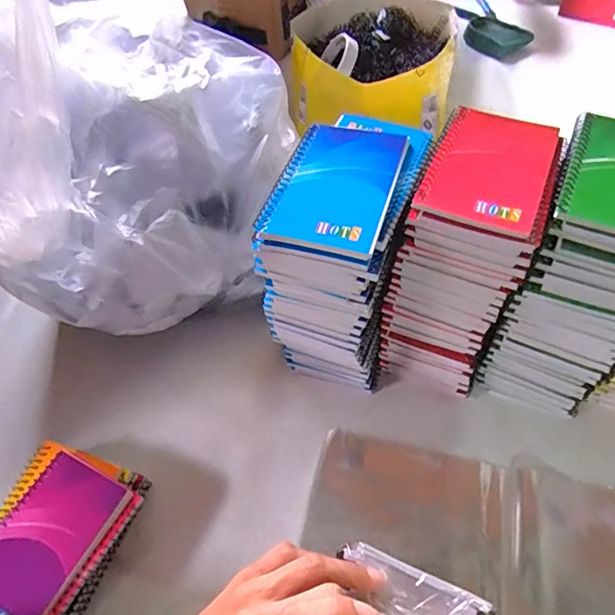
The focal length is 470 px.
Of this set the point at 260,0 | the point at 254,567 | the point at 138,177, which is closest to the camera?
the point at 254,567

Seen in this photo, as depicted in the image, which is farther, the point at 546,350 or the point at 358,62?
the point at 358,62

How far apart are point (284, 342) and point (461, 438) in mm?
195

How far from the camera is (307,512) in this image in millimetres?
425

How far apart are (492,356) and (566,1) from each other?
2.562 feet

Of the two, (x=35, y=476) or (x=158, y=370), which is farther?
(x=158, y=370)

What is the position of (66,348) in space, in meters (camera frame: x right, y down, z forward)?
(-0.264, 0.045, 0.514)

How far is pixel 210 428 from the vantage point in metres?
0.47

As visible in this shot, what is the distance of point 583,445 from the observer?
1.454ft

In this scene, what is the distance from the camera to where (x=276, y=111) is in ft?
1.70

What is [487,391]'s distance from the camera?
1.559 feet

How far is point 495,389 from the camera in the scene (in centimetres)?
47.4

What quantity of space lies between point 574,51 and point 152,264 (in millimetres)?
847

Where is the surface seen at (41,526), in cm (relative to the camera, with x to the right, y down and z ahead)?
(-21.1, 17.3, 37.1)

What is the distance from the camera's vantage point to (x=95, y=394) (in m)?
0.49

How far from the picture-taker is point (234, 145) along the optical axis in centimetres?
49.4

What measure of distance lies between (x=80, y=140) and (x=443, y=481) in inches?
17.29

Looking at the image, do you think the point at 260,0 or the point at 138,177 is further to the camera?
the point at 260,0

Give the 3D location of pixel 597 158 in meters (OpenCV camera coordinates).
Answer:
(0.214, -0.110, 0.347)

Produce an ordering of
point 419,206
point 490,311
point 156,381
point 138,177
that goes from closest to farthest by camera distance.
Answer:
point 419,206
point 490,311
point 138,177
point 156,381

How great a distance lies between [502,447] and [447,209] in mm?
247

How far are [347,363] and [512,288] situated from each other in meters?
0.16

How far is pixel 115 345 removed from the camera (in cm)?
52.0
